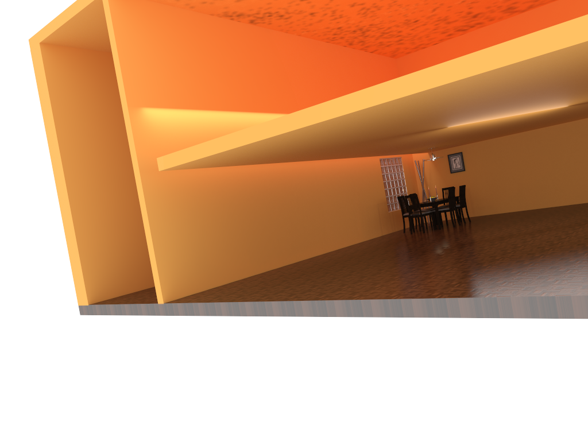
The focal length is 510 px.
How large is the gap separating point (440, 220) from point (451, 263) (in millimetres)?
5059

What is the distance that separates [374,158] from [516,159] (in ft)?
10.3

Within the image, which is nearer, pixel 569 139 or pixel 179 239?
pixel 179 239

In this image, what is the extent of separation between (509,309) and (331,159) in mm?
5852

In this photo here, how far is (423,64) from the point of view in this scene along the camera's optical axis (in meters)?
12.4

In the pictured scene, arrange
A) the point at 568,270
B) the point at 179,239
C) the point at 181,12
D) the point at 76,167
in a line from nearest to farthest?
the point at 568,270 < the point at 179,239 < the point at 181,12 < the point at 76,167

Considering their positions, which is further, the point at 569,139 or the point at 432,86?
the point at 569,139

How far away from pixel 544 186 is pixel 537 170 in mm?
371

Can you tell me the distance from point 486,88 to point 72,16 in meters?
5.86

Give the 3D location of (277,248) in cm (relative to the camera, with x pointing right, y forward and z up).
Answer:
(-28, 864, -48)

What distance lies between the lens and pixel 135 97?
22.5 ft

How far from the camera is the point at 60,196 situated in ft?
27.0

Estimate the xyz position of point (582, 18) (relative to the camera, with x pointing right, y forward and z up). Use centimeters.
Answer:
(191, 338, 134)

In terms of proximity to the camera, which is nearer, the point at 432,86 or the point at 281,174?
the point at 432,86

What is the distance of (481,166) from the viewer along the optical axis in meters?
11.8

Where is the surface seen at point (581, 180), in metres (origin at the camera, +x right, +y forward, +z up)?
(5.96, 10.57, 0.83)

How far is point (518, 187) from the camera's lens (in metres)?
11.4

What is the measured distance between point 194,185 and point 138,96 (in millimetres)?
1441

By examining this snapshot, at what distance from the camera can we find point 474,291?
431 cm

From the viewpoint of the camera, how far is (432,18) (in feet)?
33.4

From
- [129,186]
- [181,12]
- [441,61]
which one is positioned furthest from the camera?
[441,61]

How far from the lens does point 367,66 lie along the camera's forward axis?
1166 cm

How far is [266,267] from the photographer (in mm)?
8374
